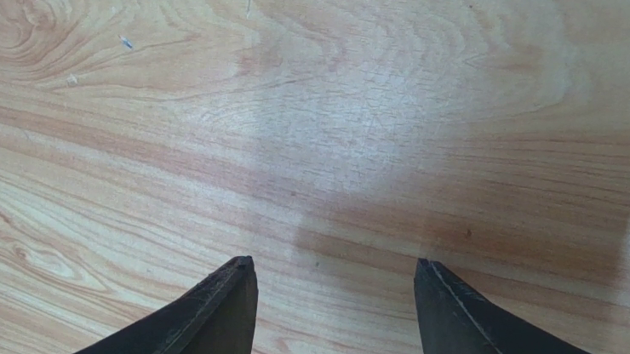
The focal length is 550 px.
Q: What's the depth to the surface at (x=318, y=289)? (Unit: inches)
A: About 6.5 inches
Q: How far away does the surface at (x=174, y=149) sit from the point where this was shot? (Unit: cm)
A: About 17.9 centimeters
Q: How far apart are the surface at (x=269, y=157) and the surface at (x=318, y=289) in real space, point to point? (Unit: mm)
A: About 42 millimeters
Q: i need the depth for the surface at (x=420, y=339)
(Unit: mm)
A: About 154 millimeters
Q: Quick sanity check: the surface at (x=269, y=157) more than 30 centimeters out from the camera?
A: No
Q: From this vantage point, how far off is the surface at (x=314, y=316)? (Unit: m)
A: About 0.167 meters
